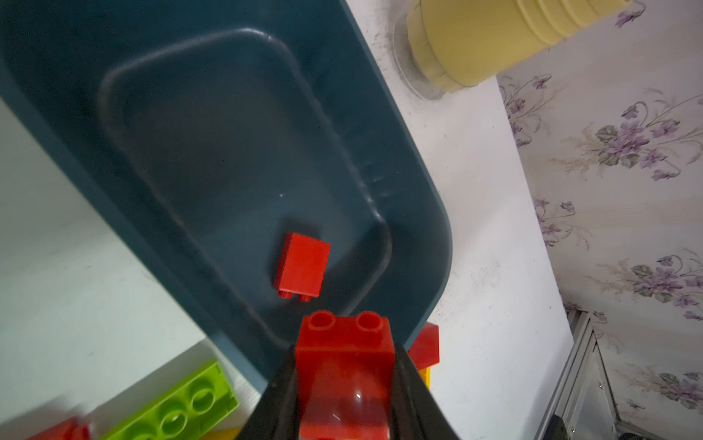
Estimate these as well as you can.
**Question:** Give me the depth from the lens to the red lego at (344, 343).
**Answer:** ~0.080 meters

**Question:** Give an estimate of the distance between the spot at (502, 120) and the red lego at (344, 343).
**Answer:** ~0.423 meters

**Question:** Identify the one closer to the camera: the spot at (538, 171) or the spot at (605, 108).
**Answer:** the spot at (605, 108)

